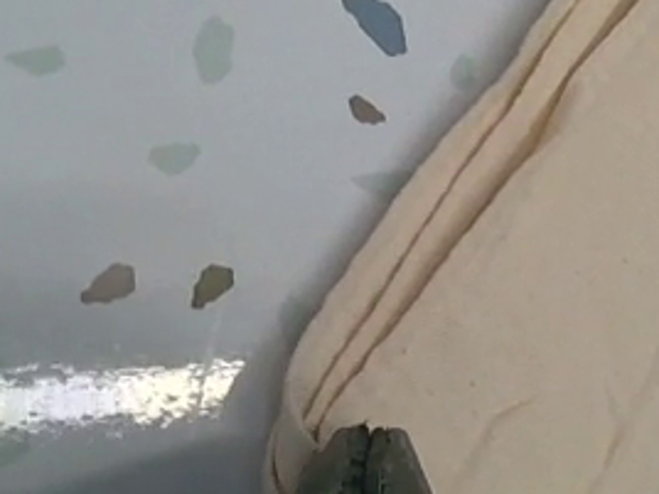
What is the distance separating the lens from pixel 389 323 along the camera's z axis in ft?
0.551

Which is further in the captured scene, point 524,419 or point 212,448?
point 524,419

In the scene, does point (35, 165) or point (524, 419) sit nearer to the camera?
point (35, 165)

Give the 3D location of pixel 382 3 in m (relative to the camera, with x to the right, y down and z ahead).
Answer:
(0.010, -0.045, 0.180)

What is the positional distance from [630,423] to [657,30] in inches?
3.54

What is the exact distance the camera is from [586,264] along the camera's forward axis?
0.643 ft

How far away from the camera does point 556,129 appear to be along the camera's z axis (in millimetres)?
195

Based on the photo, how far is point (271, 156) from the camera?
6.43 inches

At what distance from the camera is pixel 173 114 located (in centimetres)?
15.5

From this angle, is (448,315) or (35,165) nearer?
(35,165)

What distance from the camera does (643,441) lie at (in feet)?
0.651

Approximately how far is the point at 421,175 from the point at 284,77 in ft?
0.102

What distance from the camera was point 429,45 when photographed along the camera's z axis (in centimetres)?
18.5

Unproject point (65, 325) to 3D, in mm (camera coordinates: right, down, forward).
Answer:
(-37, 11, 141)

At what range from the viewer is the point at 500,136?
0.187 m

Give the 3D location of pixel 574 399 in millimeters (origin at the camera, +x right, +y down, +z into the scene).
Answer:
(49, 31, 188)

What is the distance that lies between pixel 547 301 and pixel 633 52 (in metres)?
0.064

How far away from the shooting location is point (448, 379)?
171mm

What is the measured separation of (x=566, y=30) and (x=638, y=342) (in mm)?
69

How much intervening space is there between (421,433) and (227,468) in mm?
36

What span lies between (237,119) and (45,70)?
0.031 metres
